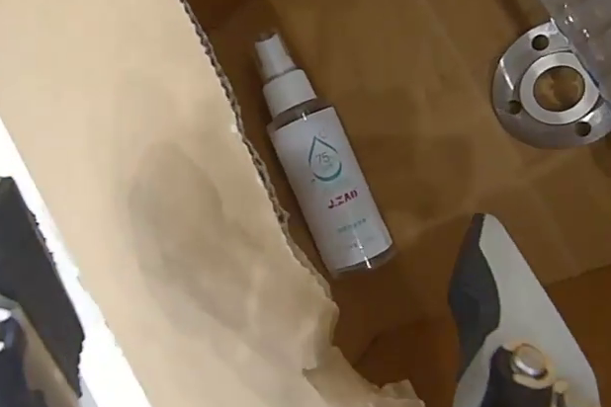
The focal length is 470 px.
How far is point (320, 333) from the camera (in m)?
0.116
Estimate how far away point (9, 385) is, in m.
0.069
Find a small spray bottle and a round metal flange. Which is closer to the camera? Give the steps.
Small spray bottle: at (327, 171), depth ~ 25.8 cm
Round metal flange: at (552, 93), depth ~ 20.9 cm
Depths: 20.9 < 25.8
Closer to the camera: round metal flange
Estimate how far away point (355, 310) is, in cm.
30.5
